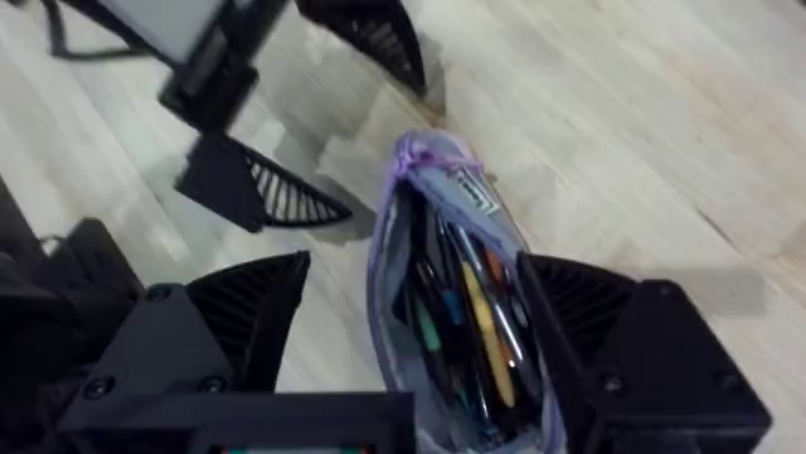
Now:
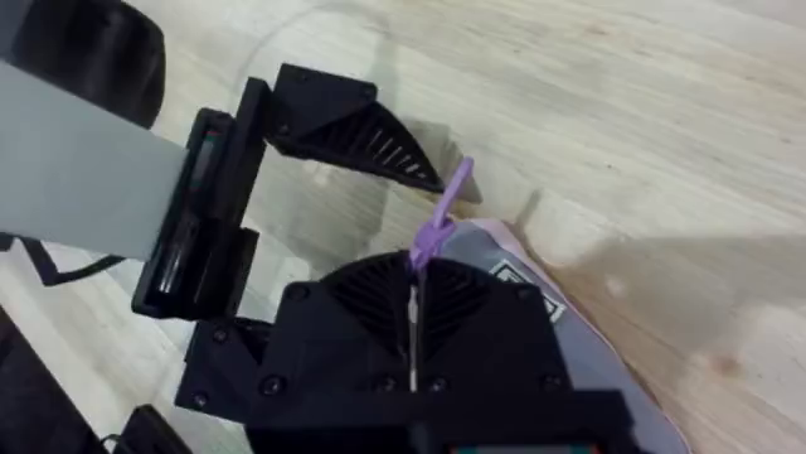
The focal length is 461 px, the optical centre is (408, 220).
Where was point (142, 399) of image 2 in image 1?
[92, 210]
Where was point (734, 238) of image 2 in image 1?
[637, 201]
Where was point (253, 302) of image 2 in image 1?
hidden
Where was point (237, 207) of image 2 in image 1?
[258, 44]
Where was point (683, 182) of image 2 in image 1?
[616, 148]
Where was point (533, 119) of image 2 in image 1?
[520, 63]
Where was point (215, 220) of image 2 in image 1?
[240, 46]
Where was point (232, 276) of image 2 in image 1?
[233, 105]
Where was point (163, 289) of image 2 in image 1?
[181, 88]
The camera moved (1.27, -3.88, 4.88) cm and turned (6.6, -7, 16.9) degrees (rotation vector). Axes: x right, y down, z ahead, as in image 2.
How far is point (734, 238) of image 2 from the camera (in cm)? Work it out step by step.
Same point in image 1: (637, 201)
Lens distortion: small
Corrected for the turn = (637, 201) rotated by (-6.6, 7, -16.9) degrees = (701, 175)
Parallax in y = 175 - 238 = -63 px
Pixels from centre = 175 - 220 = -45 px
Depth = (focal length * move down - pixels from centre * move ahead) / parallax = (461 * (-3.88) - (-45) * 4.88) / (-63) = (-1788.68 - (-219.6)) / (-63) = -1569.08 / (-63) = 24.9 cm
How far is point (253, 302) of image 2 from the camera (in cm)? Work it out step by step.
Same point in image 1: hidden, so can't triangulate
Depth ≈ 38.3 cm
